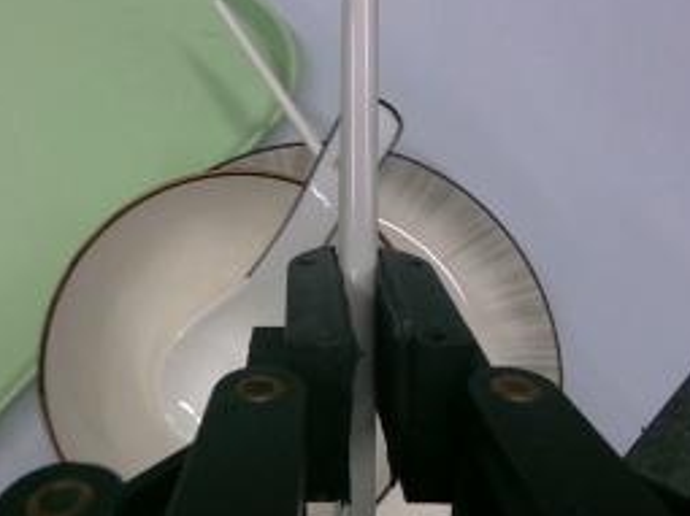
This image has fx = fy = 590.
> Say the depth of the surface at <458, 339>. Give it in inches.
3.1 inches
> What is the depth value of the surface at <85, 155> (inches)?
9.0 inches
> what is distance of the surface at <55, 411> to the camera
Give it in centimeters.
16.2 centimeters
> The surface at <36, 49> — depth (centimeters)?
22.8 centimeters
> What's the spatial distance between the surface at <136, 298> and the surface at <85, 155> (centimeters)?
7.3 centimeters
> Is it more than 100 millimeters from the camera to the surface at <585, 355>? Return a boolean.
true
